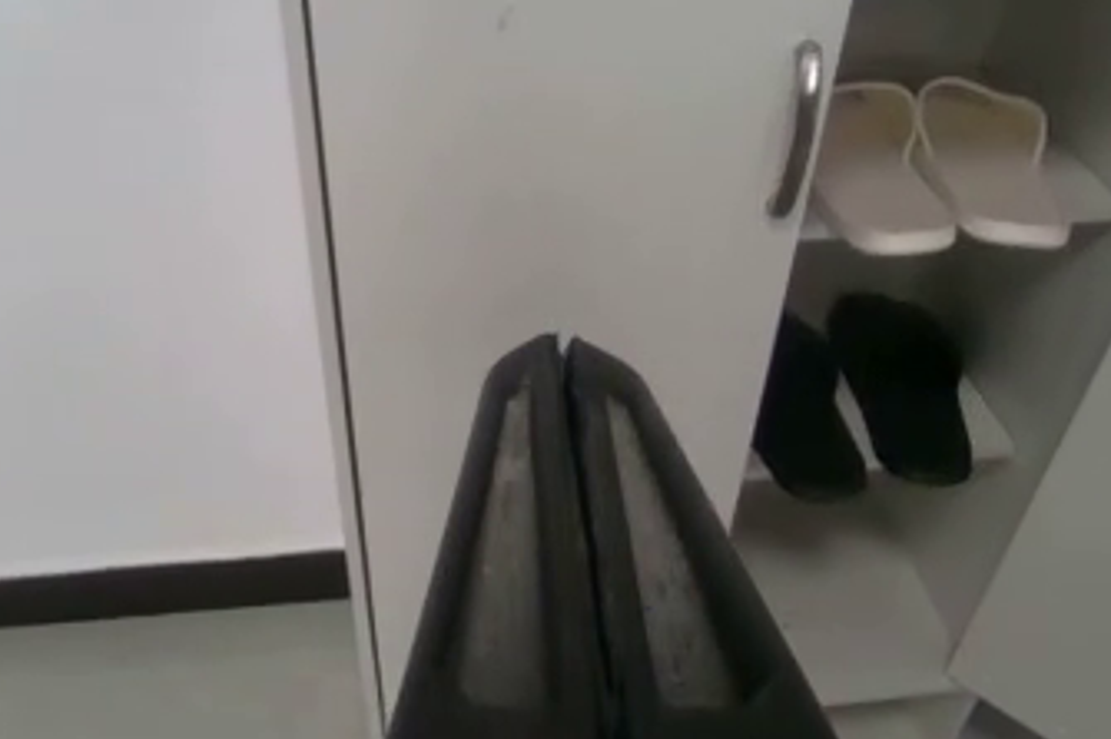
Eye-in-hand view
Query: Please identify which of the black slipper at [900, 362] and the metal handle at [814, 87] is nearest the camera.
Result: Going with the metal handle.
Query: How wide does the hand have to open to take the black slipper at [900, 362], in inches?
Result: Probably around 3.3 inches.
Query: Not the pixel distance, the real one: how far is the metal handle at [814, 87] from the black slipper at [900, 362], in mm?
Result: Approximately 398 millimeters.
